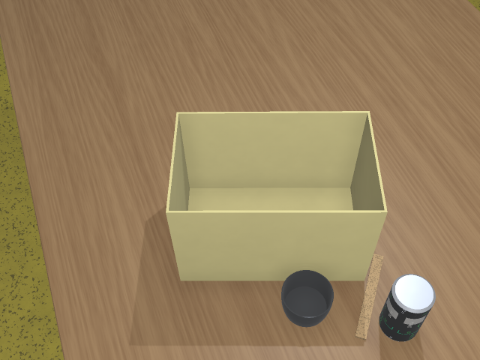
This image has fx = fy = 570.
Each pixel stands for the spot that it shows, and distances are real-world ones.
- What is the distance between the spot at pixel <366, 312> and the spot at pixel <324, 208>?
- 0.225 m
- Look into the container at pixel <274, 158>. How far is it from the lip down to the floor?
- 0.215 m
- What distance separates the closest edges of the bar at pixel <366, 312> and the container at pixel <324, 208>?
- 0.005 m
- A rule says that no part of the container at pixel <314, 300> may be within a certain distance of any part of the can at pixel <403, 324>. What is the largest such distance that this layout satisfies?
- 0.083 m
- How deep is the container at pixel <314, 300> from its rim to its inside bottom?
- 0.049 m
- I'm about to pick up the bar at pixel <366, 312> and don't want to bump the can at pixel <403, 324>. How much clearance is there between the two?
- 0.014 m
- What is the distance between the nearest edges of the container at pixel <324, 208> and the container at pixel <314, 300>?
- 0.006 m
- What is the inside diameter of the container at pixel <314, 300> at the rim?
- 0.084 m
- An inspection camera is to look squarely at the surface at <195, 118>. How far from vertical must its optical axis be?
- 90 deg
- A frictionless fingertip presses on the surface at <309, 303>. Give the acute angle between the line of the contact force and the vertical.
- 0 deg
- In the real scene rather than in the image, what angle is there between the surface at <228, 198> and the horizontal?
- 0 deg
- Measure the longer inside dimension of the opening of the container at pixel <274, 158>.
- 0.323 m
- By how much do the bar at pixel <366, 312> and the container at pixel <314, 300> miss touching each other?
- 0.053 m
